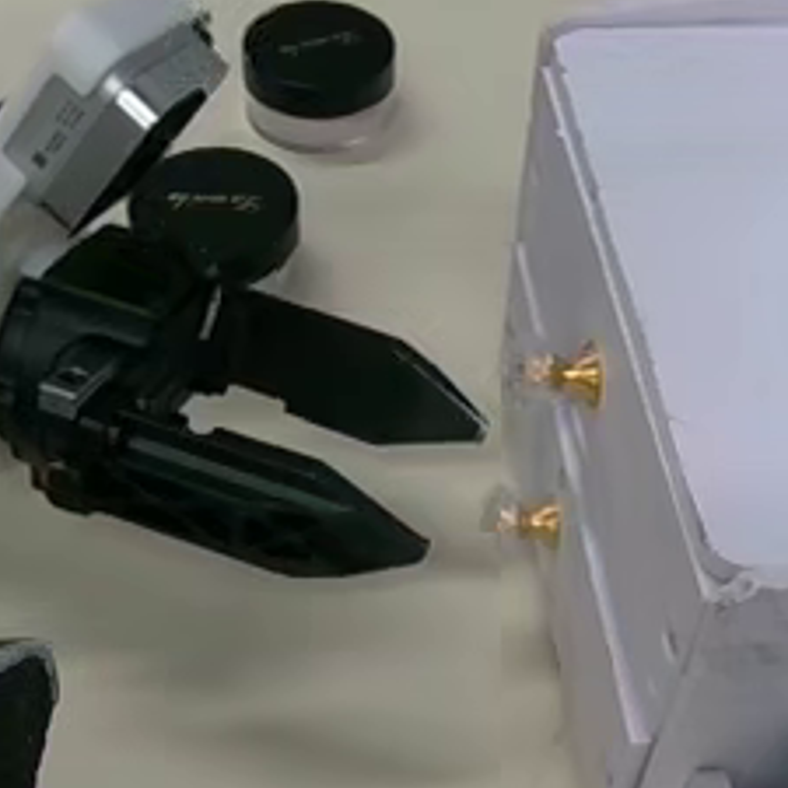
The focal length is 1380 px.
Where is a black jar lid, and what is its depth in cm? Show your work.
Pixel: (313, 54)
Edge pixels: (246, 59), (394, 59)
Size in the image = 394 - 246 = 148 px
Physical size: about 4.9 cm
Depth = focal length * physical size / size in the image = 1380 * 4.9 / 148 = 45.7 cm
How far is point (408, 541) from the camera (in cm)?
29.5
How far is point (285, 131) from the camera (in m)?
0.463
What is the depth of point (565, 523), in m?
0.322
